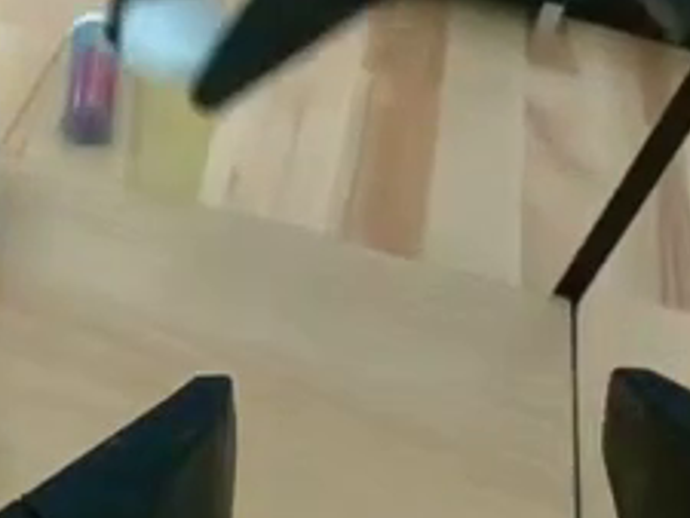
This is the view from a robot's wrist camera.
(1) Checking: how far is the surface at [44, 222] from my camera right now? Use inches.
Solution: 13.1 inches
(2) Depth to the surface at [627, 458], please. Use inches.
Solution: 3.9 inches
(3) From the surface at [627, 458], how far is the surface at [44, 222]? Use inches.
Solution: 10.5 inches
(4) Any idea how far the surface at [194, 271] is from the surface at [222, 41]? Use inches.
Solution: 4.6 inches
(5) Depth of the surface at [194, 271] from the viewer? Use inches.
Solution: 13.1 inches
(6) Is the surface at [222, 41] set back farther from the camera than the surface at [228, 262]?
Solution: nope
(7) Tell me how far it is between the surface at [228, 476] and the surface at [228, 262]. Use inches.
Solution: 9.6 inches
